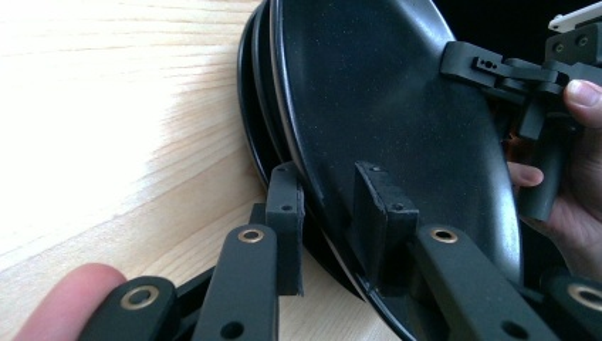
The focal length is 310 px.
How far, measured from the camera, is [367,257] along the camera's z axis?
0.294ft

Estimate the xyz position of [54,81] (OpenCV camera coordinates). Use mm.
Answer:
(-90, -32, 111)

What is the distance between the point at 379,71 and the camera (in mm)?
193

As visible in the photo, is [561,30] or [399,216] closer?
[399,216]

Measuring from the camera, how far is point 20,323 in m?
0.085

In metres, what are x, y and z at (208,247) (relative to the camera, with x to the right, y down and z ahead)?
(-0.038, 0.032, 0.127)

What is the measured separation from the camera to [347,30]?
7.03 inches

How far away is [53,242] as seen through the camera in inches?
3.75

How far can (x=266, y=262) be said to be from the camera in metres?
0.063

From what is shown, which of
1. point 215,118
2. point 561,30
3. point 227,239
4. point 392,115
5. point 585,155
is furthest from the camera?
point 561,30

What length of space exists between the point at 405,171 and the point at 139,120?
0.479ft

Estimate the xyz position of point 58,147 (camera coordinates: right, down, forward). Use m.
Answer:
(-0.083, -0.008, 0.105)

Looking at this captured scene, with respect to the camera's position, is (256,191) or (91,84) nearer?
(91,84)

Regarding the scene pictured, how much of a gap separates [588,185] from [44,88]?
324 millimetres

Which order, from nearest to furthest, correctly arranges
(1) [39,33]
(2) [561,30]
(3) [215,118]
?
(1) [39,33]
(3) [215,118]
(2) [561,30]

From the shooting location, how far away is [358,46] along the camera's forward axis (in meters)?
0.183

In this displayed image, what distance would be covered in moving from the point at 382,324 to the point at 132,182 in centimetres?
15.1

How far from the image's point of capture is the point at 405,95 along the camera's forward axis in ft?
0.673

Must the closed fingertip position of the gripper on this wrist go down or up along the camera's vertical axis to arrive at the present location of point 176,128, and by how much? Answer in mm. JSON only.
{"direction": "up", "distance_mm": 26}

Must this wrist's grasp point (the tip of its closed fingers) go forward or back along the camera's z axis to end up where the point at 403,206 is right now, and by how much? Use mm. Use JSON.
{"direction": "back", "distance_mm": 37}

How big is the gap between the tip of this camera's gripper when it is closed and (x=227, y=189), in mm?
53

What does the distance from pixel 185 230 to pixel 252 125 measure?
5.0 centimetres

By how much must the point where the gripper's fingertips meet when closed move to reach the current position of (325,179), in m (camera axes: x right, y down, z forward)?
(0.001, -0.004, 0.014)

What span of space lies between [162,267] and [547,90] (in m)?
0.249

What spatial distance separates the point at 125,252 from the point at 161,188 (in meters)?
0.027

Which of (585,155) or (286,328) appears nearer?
(286,328)

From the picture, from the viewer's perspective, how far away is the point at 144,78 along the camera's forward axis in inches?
5.29
